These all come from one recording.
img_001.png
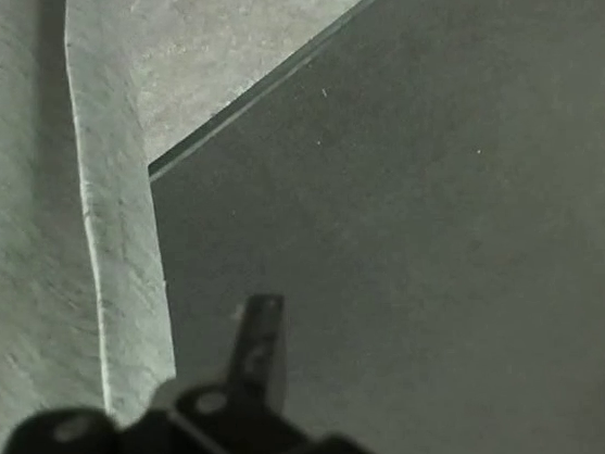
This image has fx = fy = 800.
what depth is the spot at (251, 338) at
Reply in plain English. The spot at (251, 338) sits 138 millimetres from the camera.
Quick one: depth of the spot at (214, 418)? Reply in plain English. The spot at (214, 418) is at a depth of 113 millimetres.
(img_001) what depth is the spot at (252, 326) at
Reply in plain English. The camera sees the spot at (252, 326) at a depth of 143 millimetres.
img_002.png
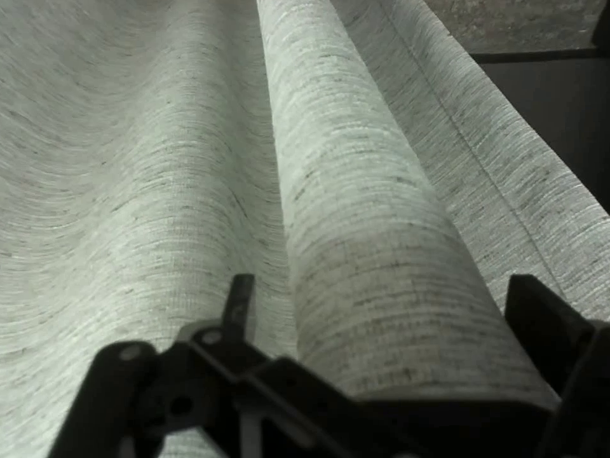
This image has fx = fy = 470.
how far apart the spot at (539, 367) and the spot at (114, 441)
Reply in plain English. The real-world distance between the spot at (539, 367) and the spot at (114, 441) is approximately 117 millimetres.
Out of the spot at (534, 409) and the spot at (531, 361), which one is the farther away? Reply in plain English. Comparing the spot at (531, 361) and the spot at (534, 409), the more distant object is the spot at (531, 361).
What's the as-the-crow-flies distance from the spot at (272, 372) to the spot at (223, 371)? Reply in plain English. The spot at (272, 372) and the spot at (223, 371) are 13 millimetres apart.
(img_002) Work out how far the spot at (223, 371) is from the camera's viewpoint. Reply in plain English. The spot at (223, 371) lies at roughly 101 millimetres from the camera.
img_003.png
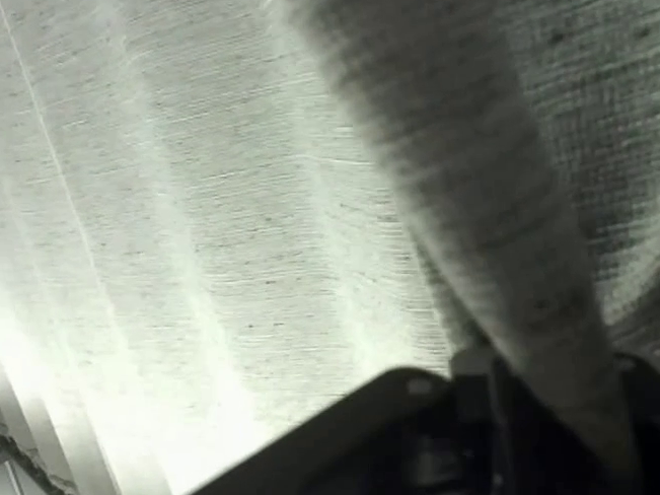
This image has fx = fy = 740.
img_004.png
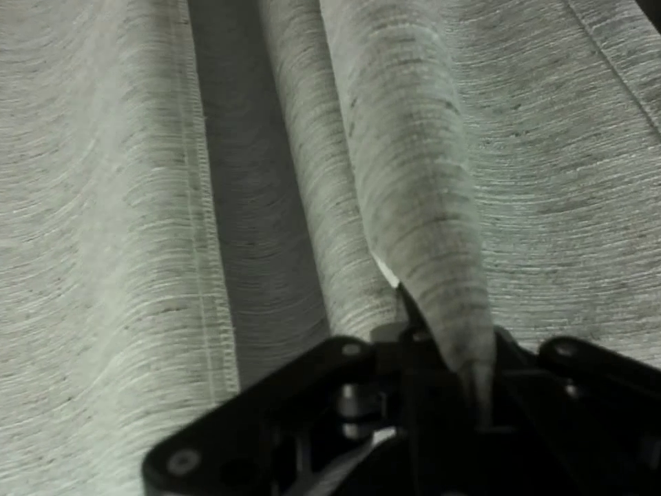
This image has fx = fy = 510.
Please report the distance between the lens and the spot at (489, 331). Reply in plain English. From the viewpoint of this photo, the spot at (489, 331) is 126 millimetres away.
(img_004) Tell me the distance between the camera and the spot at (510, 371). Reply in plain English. The scene depth at the spot at (510, 371) is 105 millimetres.
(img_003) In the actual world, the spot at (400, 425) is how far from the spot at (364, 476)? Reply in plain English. The spot at (400, 425) and the spot at (364, 476) are 9 millimetres apart.
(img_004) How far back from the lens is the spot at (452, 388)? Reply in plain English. The depth of the spot at (452, 388) is 99 millimetres.
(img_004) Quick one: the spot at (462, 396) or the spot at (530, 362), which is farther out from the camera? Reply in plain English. Given the spot at (530, 362) and the spot at (462, 396), the farther one from the lens is the spot at (530, 362).
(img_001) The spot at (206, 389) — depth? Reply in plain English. The scene depth at the spot at (206, 389) is 118 millimetres.
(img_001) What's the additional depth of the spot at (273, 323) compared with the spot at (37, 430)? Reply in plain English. The depth of the spot at (273, 323) exceeds that of the spot at (37, 430) by 37 millimetres.
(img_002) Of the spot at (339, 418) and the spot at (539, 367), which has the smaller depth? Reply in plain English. The spot at (339, 418) and the spot at (539, 367) differ in depth, and the closer of them is the spot at (339, 418).
